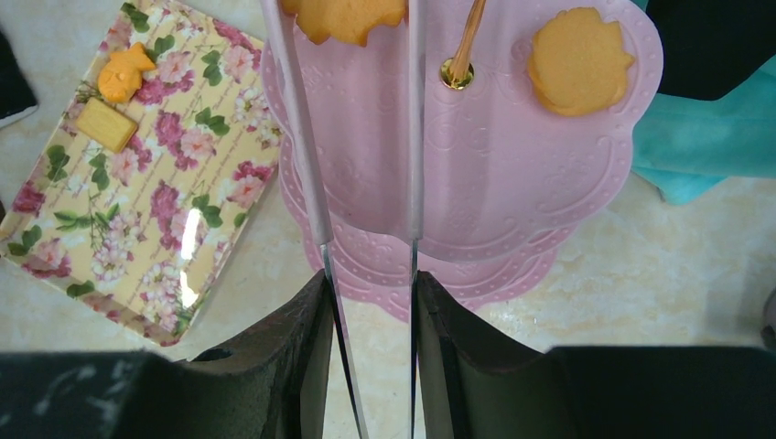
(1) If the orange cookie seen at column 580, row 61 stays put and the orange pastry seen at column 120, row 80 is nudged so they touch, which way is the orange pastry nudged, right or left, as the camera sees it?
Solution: right
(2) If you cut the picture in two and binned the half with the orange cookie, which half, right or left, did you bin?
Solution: right
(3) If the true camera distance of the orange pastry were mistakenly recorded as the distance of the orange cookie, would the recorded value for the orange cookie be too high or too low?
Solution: too high
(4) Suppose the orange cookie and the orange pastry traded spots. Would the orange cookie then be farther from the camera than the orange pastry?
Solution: yes
